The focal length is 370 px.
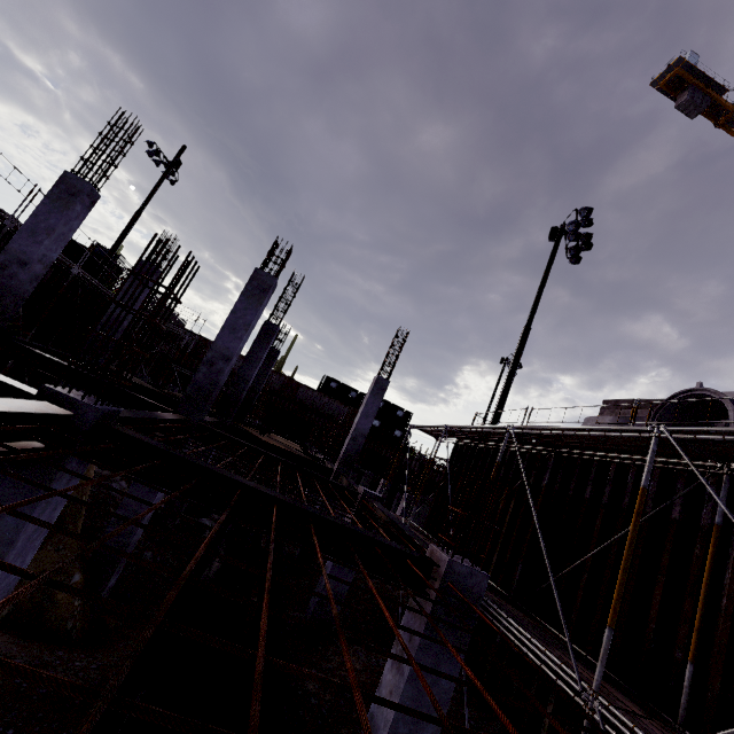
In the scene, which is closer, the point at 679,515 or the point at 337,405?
the point at 679,515

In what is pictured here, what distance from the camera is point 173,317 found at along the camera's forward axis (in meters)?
34.2

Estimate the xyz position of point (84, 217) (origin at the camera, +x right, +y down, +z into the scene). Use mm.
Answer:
(-7234, -3830, 9391)

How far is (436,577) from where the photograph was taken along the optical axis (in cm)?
461

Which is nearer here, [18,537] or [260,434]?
[18,537]

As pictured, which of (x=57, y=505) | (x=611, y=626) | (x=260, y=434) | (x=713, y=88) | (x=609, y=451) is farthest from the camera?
(x=713, y=88)

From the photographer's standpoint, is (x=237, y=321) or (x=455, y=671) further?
(x=237, y=321)

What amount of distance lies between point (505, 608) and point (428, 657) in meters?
4.53

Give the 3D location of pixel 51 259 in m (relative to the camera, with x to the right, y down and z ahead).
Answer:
(-7.77, -2.64, 9.02)

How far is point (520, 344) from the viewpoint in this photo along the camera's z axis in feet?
53.2

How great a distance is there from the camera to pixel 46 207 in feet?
28.7

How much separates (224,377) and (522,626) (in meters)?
8.36

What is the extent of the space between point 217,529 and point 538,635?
7001mm

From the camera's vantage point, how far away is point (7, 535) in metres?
3.63

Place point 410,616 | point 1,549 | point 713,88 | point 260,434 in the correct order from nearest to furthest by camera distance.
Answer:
point 1,549 → point 410,616 → point 260,434 → point 713,88

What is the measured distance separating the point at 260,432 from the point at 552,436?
10373 mm

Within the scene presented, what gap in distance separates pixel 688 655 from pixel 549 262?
1540 centimetres

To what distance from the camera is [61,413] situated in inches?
144

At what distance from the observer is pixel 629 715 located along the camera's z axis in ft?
16.2

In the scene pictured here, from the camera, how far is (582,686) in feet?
16.9

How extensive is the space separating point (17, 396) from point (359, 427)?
11.3 m

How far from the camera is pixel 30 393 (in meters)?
3.96

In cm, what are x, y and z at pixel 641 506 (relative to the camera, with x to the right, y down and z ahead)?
(416, 211, 556)
